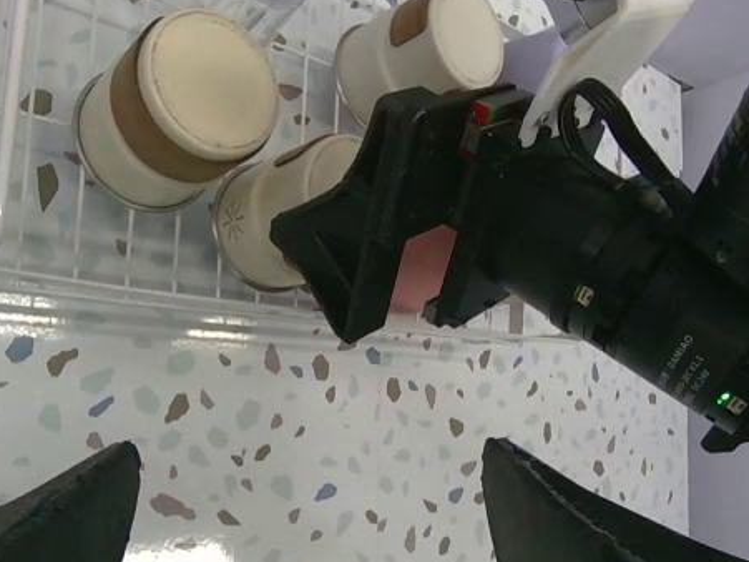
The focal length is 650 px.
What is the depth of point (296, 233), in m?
0.289
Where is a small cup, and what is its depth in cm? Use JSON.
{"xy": [183, 108], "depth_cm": 26.7}
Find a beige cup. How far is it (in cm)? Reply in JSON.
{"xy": [276, 187], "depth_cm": 32.2}
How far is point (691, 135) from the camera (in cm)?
87.4
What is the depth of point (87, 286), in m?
0.362
